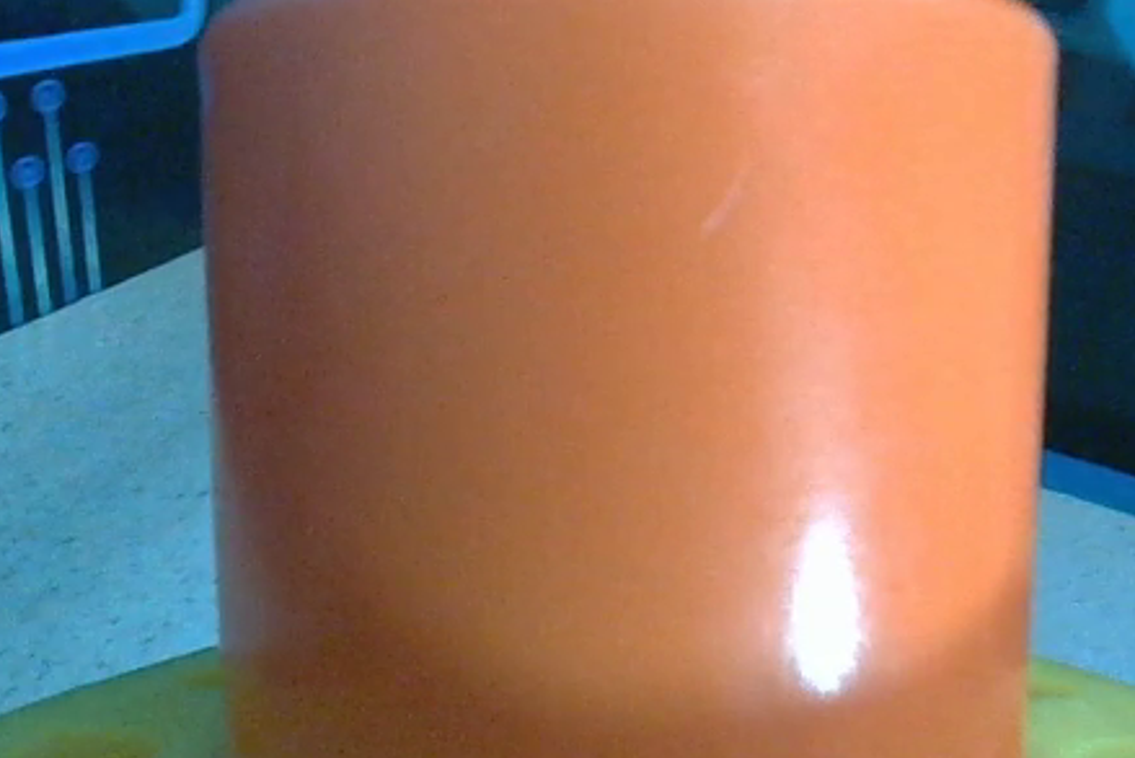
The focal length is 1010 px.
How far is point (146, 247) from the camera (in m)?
0.640
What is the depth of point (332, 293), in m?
0.050
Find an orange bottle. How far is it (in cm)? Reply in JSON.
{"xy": [629, 84], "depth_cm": 4.6}
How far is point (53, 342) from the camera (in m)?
0.553
